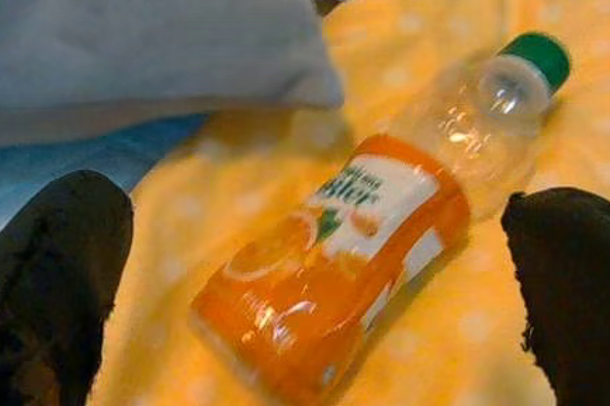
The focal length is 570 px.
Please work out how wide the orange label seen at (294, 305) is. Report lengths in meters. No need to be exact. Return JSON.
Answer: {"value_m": 0.05}
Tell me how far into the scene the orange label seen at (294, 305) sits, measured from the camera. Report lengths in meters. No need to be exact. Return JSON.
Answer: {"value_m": 0.19}
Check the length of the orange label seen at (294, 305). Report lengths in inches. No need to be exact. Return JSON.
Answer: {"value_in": 4}
